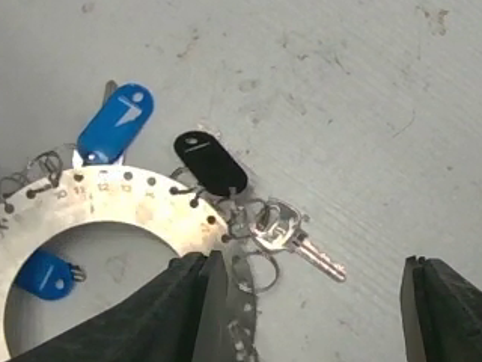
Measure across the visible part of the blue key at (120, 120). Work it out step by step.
Physical size ≈ 4.9 cm
Endpoints: (86, 163), (145, 89)
Size in the image = √((145 − 86)² + (163 − 89)²) = 95 px
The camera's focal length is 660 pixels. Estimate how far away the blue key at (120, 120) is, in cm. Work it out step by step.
Depth = focal length × physical size ÷ size in the image = 660 × 4.9 ÷ 95 = 34.0 cm
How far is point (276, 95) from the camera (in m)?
0.339
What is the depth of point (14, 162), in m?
0.333
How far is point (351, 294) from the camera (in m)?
0.314
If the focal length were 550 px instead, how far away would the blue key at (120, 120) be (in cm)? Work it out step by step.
Depth = focal length × physical size ÷ size in the image = 550 × 4.9 ÷ 95 = 28.4 cm
